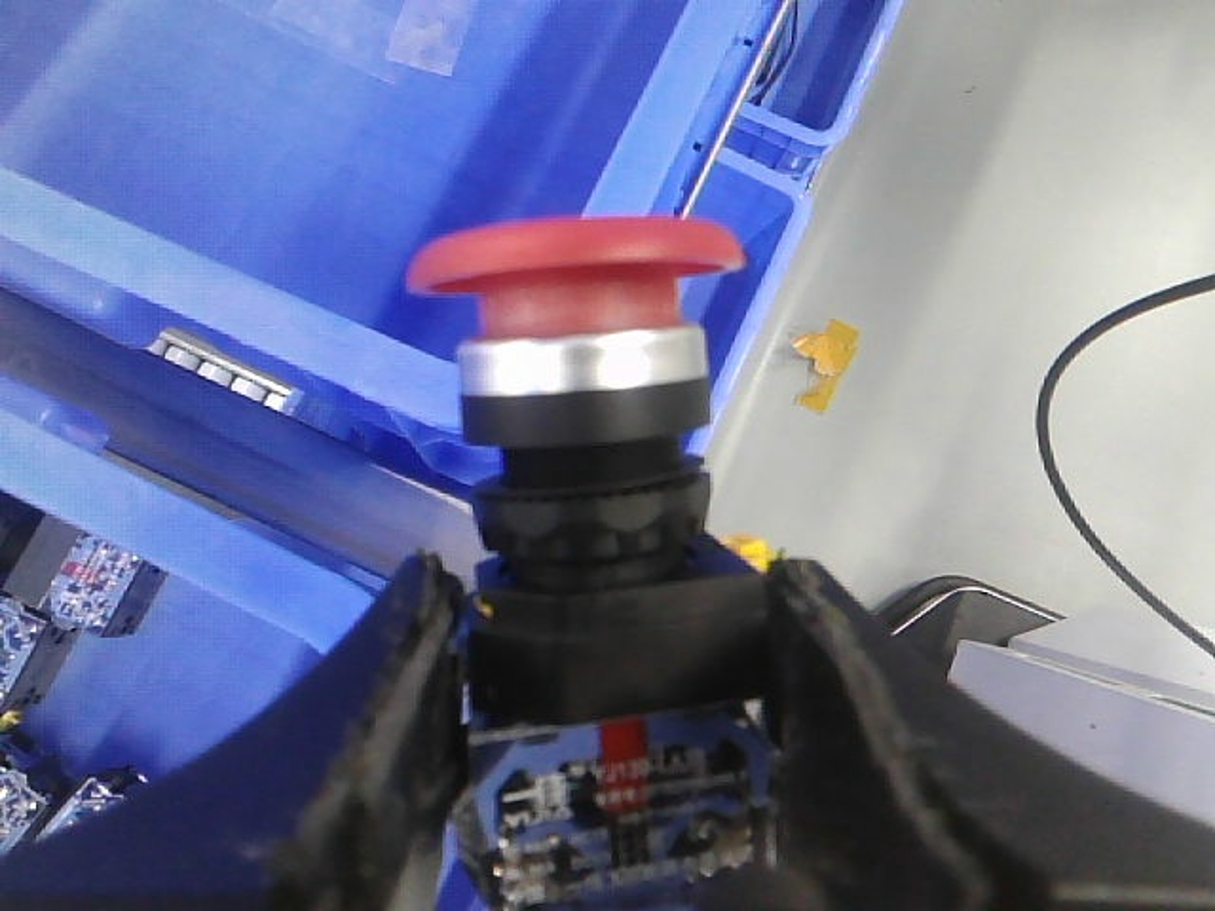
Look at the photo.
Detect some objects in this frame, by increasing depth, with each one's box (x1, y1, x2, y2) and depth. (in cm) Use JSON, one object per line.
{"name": "blue plastic bin", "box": [0, 0, 900, 780], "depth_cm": 39.2}
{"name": "yellow plastic piece", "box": [794, 319, 860, 412], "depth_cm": 114.3}

